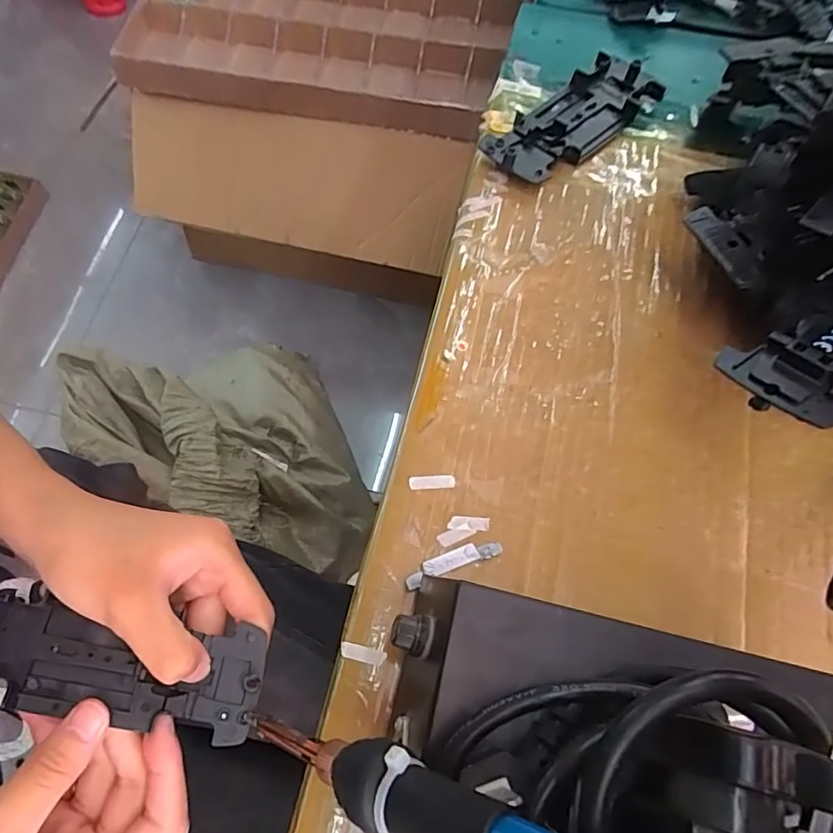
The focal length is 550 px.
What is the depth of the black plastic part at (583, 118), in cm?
32.4
